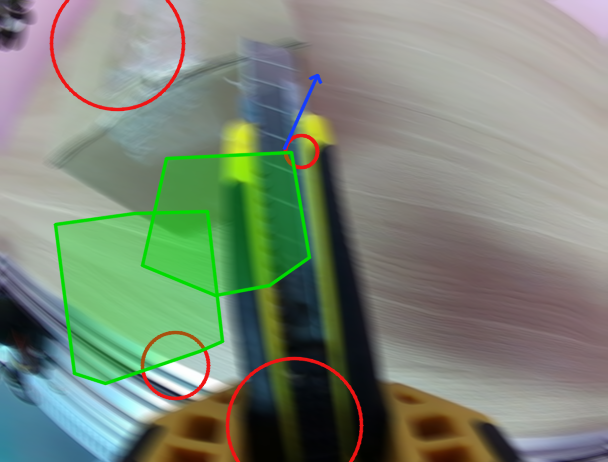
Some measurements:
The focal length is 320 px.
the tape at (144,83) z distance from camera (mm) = 121
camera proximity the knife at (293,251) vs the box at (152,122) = knife
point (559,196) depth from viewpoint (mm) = 252
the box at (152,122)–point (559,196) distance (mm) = 358
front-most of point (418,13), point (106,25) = point (106,25)
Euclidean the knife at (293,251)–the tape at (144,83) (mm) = 115
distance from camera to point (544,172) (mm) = 259
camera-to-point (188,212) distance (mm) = 231
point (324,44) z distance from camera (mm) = 304
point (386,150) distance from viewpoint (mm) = 274
